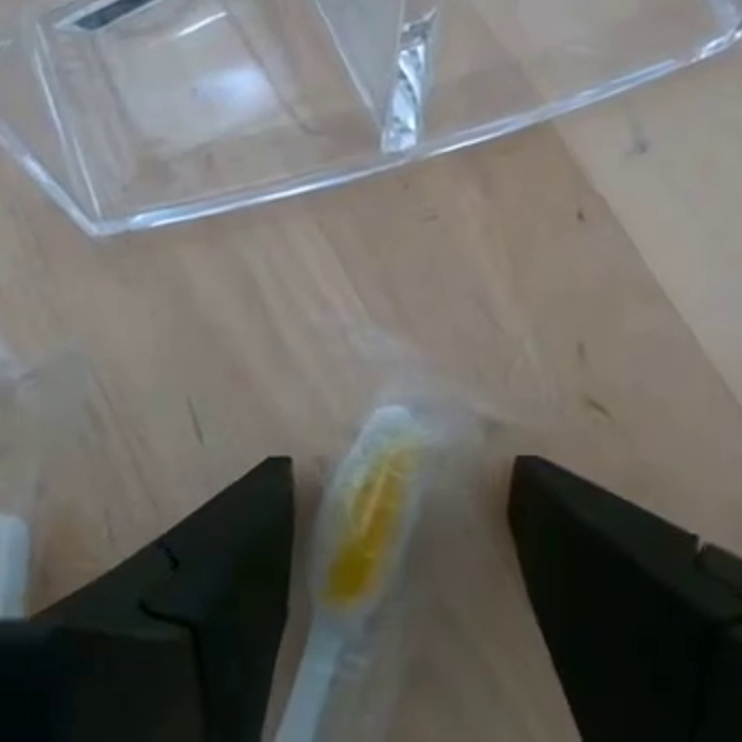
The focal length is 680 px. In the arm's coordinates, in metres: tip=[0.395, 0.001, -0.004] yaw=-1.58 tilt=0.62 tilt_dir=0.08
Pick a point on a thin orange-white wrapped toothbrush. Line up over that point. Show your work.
Thin orange-white wrapped toothbrush: pixel (367, 536)
Going straight down, the gripper lands at: (403, 479)
Error right in the image ≈ -0.006 m
Error up in the image ≈ -0.009 m
Image right, in the arm's axes = (cos(yaw), sin(yaw)) = (cos(-1.58), sin(-1.58)) = (-0.009, -1.000)
Image up, in the arm's axes = (-sin(yaw), cos(yaw)) = (1.000, -0.009)
Move = error right × image right + error up × image up = -0.006 × (-0.009, -1.000) + (-0.009) × (1.000, -0.009) = (-0.009, 0.006) m
Goal = tip + move = (0.395, 0.001) + (-0.009, 0.006) = (0.386, 0.007) m
Length of the move = √((-0.009)² + 0.006²) = 0.011 m
Lined up to begin with (within 0.02 m)? 0.011 < 0.02, so yes
